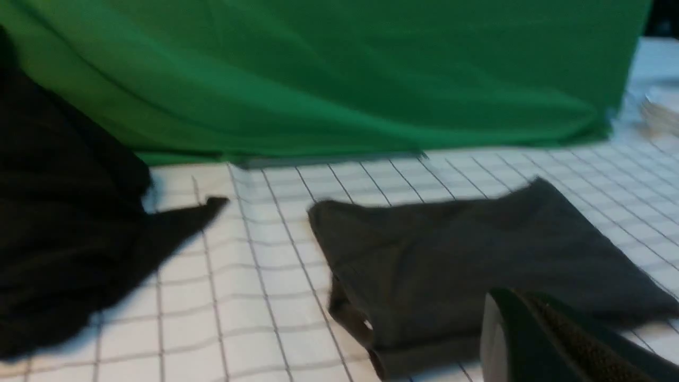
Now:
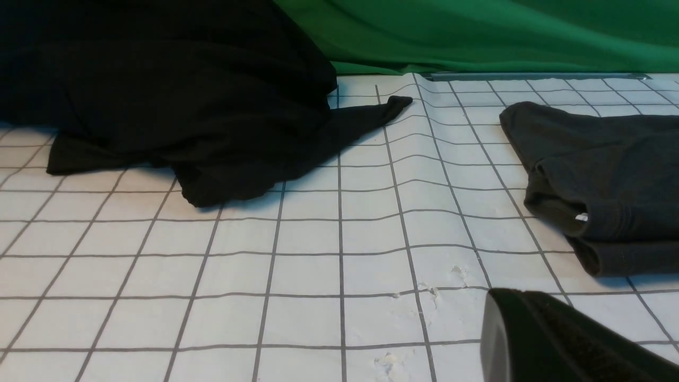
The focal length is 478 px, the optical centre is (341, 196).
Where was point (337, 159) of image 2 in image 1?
[155, 275]
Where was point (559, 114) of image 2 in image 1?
[355, 208]
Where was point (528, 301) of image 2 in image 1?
on the gripper
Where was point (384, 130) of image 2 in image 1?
[202, 234]
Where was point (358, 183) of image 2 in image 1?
[178, 302]
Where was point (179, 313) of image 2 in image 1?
out of view
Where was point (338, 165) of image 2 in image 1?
[157, 283]
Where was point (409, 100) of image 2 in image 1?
[226, 199]
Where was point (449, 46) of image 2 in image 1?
[261, 136]
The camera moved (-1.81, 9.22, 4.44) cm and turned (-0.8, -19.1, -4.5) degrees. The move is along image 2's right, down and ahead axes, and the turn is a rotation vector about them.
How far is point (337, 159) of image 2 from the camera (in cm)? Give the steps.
Match in image 1: (155, 275)
Lens distortion: small
Corrected for the turn = (155, 275) rotated by (0.8, 19.1, 4.5) degrees = (318, 255)
Disparity in y = 255 - 159 = 96 px
Pixels from centre = 255 - 196 = 59 px
Depth = (focal length * move down - pixels from centre * move ahead) / disparity = (478 * 9.22 - 59 * 4.44) / 96 = (4407.16 - 261.96) / 96 = 4145.2 / 96 = 43.2 cm
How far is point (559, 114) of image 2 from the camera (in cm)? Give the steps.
Match in image 1: (355, 208)
Lens distortion: small
Corrected for the turn = (355, 208) rotated by (0.8, 19.1, 4.5) degrees = (521, 210)
Disparity in y = 210 - 114 = 96 px
Pixels from centre = 210 - 196 = 14 px
Depth = (focal length * move down - pixels from centre * move ahead) / disparity = (478 * 9.22 - 14 * 4.44) / 96 = (4407.16 - 62.16) / 96 = 4345 / 96 = 45.3 cm
